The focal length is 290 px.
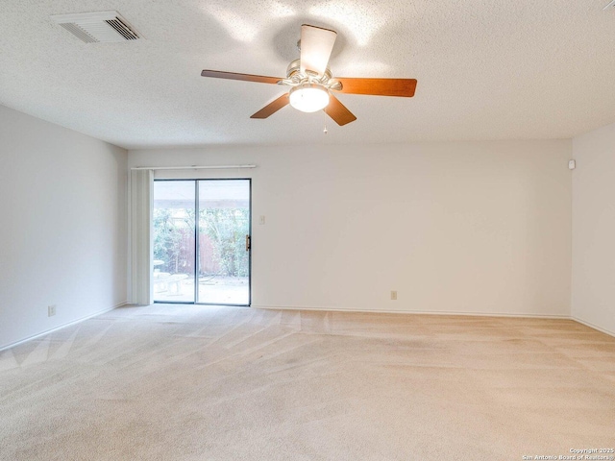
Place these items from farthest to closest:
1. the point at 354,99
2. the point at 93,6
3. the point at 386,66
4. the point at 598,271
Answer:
the point at 598,271 → the point at 354,99 → the point at 386,66 → the point at 93,6

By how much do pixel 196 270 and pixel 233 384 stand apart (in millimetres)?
2641

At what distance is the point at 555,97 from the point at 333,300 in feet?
11.0

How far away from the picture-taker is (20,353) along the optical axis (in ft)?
9.17

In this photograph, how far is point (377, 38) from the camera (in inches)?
70.6

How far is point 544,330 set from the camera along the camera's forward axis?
3439 mm

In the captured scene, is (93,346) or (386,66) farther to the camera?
(93,346)

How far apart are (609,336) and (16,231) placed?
6639 millimetres

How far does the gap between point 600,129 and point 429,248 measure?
2.41 m

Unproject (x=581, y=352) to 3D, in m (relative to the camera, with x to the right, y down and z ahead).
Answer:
(2.73, 1.22, 2.85)

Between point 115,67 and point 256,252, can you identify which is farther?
point 256,252

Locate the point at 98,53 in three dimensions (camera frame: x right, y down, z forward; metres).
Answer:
(-1.44, -1.22, 1.97)

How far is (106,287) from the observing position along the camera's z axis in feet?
13.8

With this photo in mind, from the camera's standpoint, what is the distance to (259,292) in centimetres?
438

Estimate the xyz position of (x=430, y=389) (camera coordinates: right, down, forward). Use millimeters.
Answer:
(964, 1242, 2232)

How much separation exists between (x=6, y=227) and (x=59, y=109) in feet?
4.34

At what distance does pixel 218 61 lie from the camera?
2.07 metres

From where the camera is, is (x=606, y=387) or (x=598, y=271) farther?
(x=598, y=271)

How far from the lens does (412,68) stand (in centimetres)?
213

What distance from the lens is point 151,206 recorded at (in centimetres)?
450

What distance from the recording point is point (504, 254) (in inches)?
157

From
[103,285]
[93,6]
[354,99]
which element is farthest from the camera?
[103,285]

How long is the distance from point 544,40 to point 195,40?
2206mm
